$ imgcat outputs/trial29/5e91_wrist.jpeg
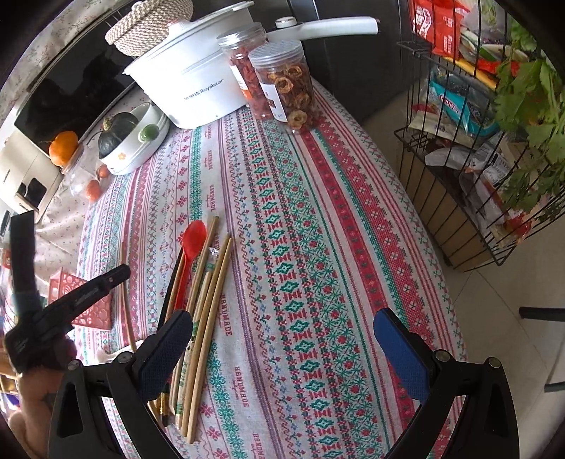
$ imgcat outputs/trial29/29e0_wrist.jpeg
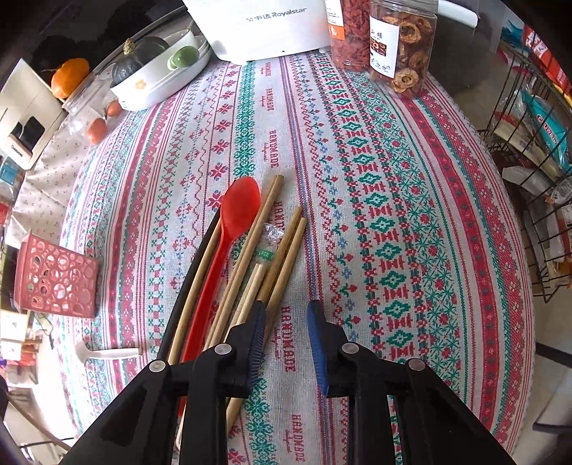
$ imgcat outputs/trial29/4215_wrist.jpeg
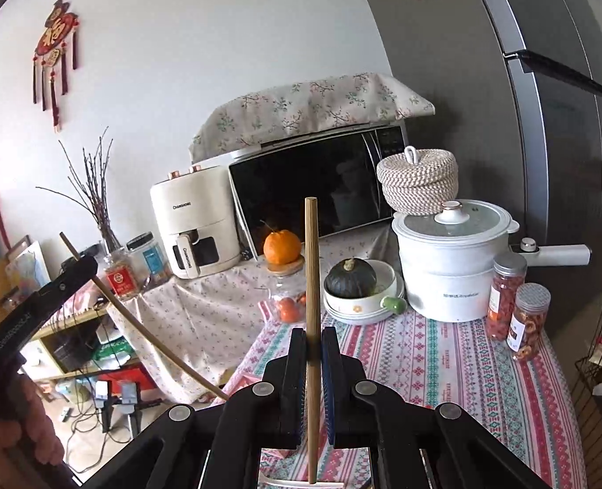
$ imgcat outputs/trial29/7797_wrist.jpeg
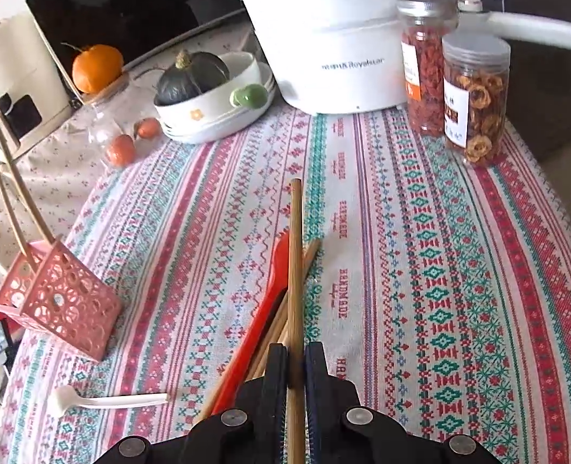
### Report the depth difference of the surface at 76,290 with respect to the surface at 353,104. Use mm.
-110

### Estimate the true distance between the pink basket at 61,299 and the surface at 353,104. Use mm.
347

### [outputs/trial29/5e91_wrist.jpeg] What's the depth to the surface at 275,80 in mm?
179

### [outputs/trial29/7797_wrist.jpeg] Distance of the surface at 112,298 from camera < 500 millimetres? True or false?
true

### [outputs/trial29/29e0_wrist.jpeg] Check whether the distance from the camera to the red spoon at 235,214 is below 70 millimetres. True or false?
false

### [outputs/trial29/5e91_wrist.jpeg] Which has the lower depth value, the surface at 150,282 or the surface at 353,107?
surface at 150,282

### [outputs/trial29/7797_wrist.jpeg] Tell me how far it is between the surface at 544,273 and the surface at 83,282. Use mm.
369

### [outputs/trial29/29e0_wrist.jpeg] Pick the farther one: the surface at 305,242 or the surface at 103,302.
surface at 103,302

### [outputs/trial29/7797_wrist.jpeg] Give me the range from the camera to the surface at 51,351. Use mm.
279

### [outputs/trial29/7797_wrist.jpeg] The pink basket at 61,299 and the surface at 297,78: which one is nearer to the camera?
pink basket at 61,299

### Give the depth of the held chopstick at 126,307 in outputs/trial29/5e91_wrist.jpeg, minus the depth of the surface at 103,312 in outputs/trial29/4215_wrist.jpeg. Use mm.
-469

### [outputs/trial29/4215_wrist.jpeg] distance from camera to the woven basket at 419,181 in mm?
436

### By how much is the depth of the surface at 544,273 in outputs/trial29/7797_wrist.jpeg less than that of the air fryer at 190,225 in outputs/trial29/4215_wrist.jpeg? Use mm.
498

